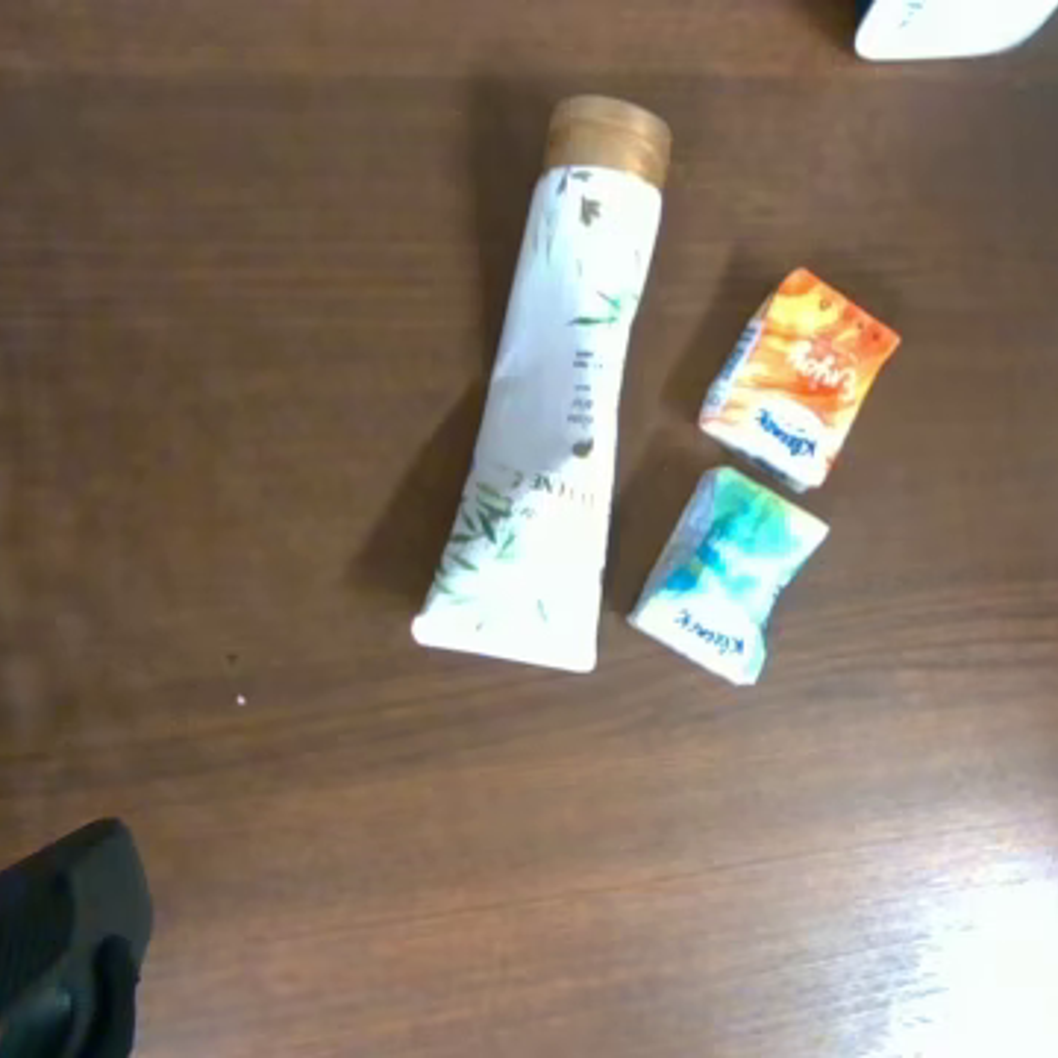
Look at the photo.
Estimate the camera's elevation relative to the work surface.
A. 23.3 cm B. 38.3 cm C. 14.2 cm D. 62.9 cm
B. 38.3 cm
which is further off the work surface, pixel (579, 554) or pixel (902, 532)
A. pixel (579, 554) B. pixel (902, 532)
A. pixel (579, 554)
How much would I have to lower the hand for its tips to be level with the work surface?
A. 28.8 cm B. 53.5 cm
A. 28.8 cm
